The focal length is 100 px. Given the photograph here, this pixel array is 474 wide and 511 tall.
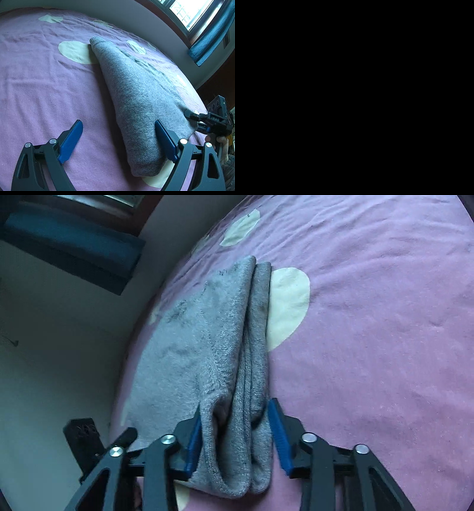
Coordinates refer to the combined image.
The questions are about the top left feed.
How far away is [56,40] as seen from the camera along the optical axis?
0.589 feet

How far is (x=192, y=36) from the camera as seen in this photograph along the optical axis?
0.778m

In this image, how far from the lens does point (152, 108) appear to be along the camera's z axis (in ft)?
0.406

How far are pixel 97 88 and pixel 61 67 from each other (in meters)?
0.074

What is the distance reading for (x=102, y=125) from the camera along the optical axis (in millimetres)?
128

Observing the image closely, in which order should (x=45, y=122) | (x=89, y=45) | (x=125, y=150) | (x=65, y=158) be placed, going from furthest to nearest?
(x=89, y=45) > (x=125, y=150) > (x=45, y=122) > (x=65, y=158)

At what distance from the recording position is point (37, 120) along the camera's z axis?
0.084 m

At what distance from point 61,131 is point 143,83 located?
12.9 cm

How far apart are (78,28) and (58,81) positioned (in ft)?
0.852

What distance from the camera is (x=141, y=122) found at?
0.107 m

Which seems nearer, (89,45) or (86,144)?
(86,144)

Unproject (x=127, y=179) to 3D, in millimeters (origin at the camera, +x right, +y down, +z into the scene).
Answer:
(12, 106, 92)

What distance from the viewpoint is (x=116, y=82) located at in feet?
0.466

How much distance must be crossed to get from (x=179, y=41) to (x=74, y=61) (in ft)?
3.445

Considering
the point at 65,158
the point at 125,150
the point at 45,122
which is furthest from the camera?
the point at 125,150

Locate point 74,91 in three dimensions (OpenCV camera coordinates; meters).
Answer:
(-0.061, -0.005, 0.135)

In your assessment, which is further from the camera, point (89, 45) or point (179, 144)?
point (89, 45)

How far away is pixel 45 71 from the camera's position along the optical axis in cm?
12.5

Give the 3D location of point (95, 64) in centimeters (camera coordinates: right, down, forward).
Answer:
(-4.7, -6.6, 19.9)

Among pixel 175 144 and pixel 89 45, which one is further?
pixel 89 45

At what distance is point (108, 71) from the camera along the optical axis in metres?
0.158

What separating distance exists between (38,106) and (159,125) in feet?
0.479

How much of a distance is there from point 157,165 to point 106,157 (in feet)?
0.194
